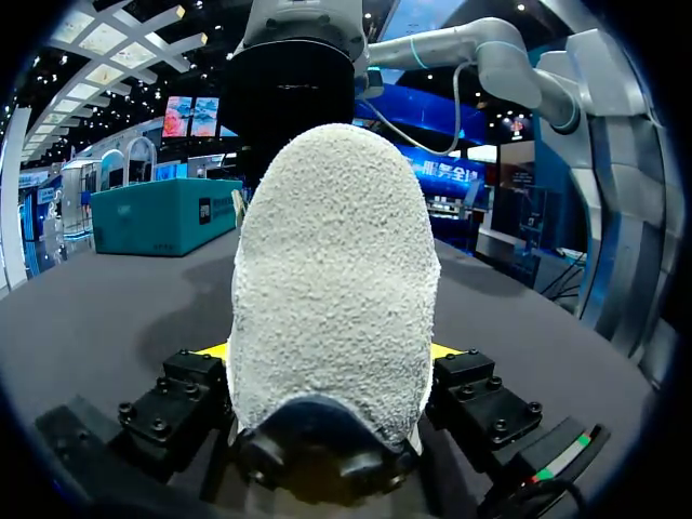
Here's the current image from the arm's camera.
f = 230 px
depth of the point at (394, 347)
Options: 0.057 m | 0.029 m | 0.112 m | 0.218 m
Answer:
0.057 m
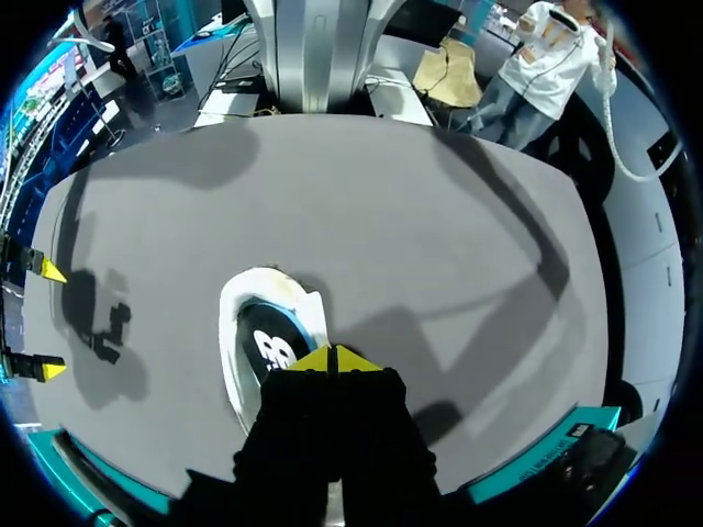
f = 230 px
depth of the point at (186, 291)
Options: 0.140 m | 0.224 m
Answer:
0.224 m
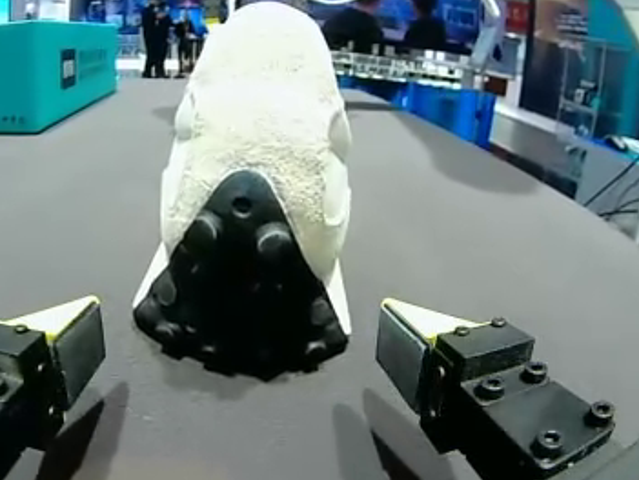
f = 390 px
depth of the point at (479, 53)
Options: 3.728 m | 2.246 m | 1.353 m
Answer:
2.246 m
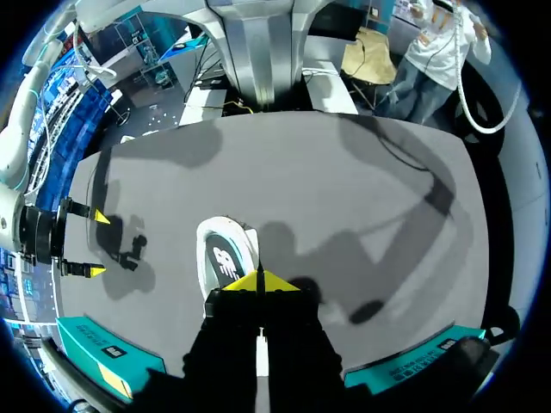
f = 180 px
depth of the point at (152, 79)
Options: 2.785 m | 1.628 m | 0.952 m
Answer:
1.628 m
